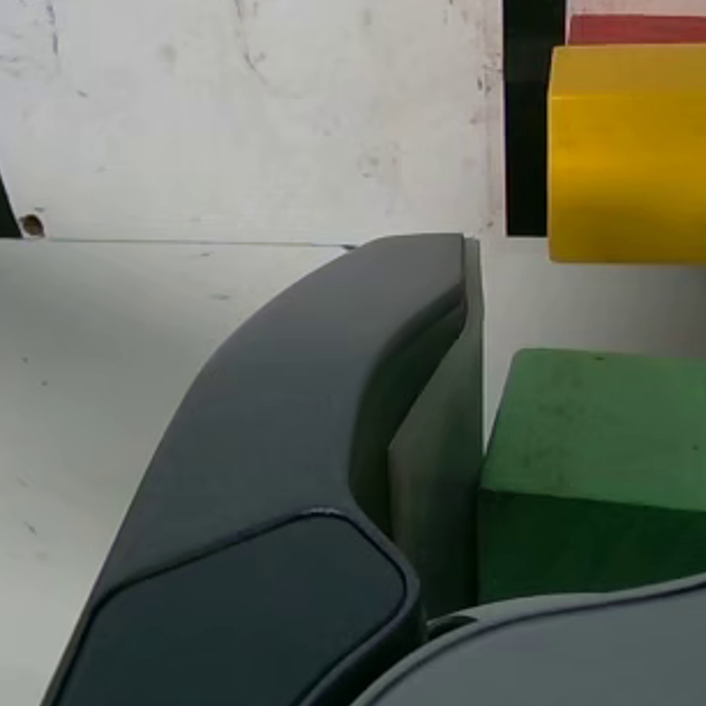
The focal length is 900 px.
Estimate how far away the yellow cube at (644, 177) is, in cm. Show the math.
Actual span ≈ 5.1 cm
Endpoints: (644, 44), (644, 261)
Apparent span = 261 − 44 = 217 px
Distance = focal length × actual span / apparent span = 900 × 5.1 / 217 = 21.2 cm
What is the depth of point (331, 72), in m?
0.270
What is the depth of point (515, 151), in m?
0.277
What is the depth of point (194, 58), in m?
0.272
